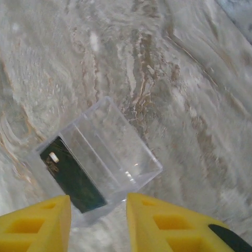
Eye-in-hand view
Query: How big is the dark credit card at (75, 181) along its longest side (metres)? Return JSON.
Result: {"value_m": 0.087}
